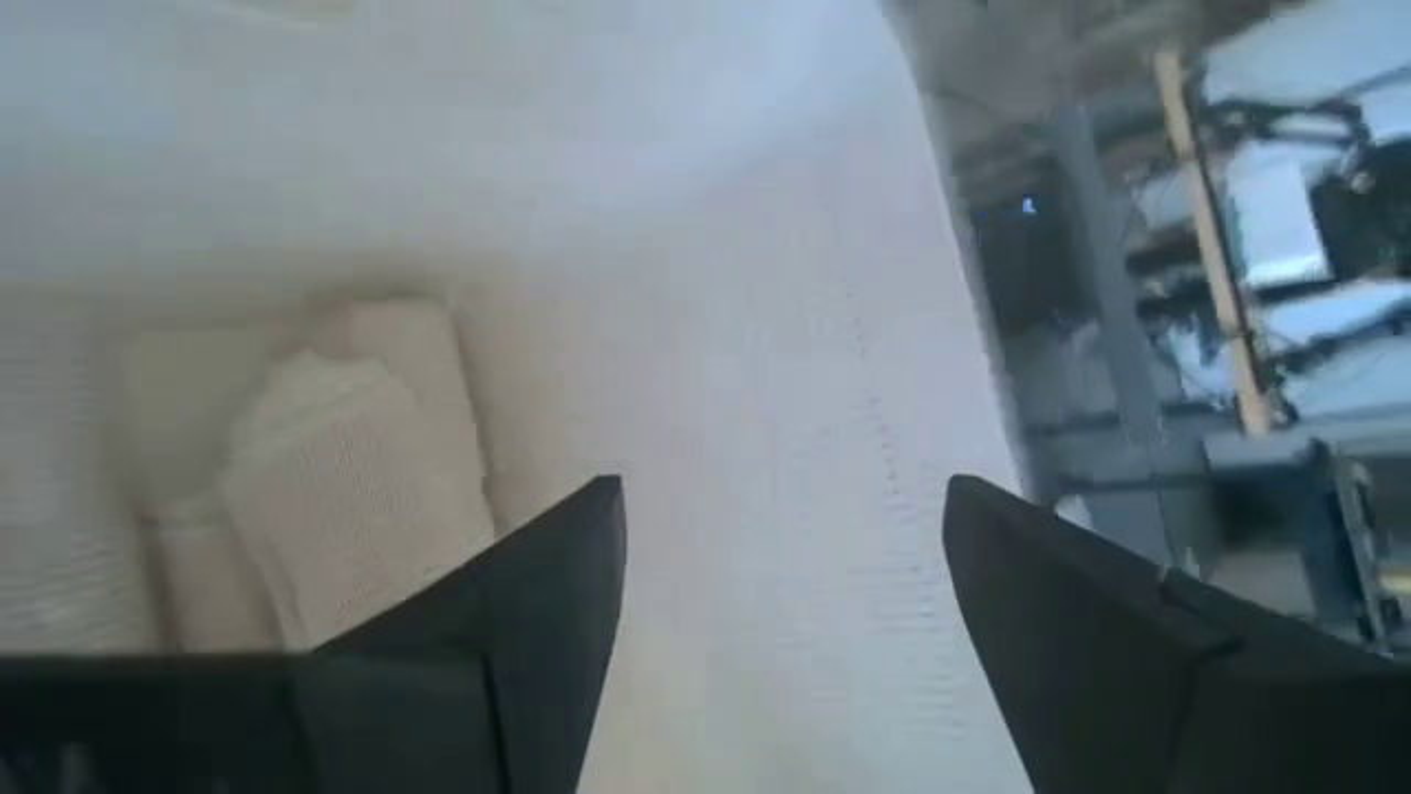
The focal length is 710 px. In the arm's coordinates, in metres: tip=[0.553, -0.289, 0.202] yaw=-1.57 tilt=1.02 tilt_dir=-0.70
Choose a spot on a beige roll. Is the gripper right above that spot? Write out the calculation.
Beige roll: pixel (331, 490)
Spot straight below the gripper: (351, 582)
Gap right in the picture ≈ -0.011 m
Gap up in the picture ≈ 0.027 m
Picture right, in the arm's axes = (cos(yaw), sin(yaw)) = (cos(-1.57), sin(-1.57)) = (0.001, -1.000)
Picture up, in the arm's axes = (-sin(yaw), cos(yaw)) = (1.000, 0.001)
Move = gap right · picture right + gap up · picture up = -0.011 · (0.001, -1.000) + 0.027 · (1.000, 0.001) = (0.027, 0.011) m
Target = tip + move = (0.553, -0.289) + (0.027, 0.011) = (0.580, -0.278) m
Distance to move = √(0.027² + 0.011²) = 0.029 m
Lined up (within 0.02 m)? 0.029 ≥ 0.02, so no
